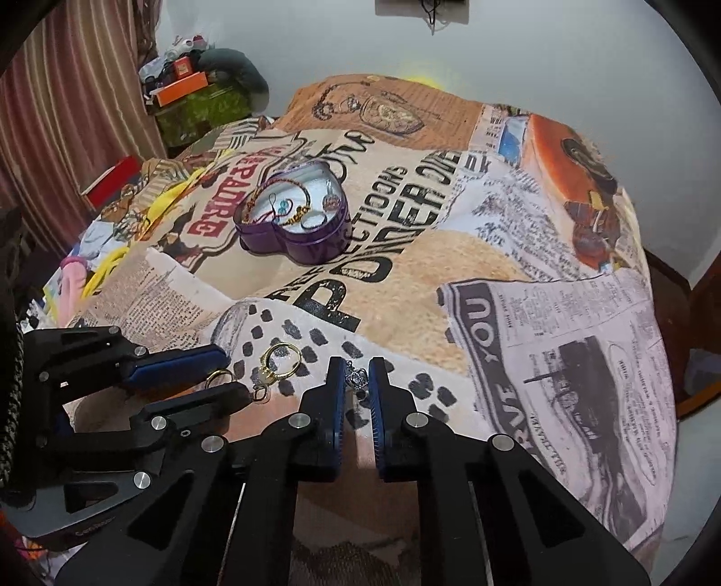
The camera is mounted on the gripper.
please estimate depth for point (305,353) 5.6 inches
Please report the distance between the lens and point (225,206). 10.6 inches
From the camera's point of view, is the small silver pendant at (358,377) or point (394,197) farther away? Point (394,197)
Tell me the distance between the camera and point (349,509). 3.4 inches
point (473,401) further from lens than point (408,68)
(Y/N) N
What distance is point (405,130) from the camera at? 16.8 inches
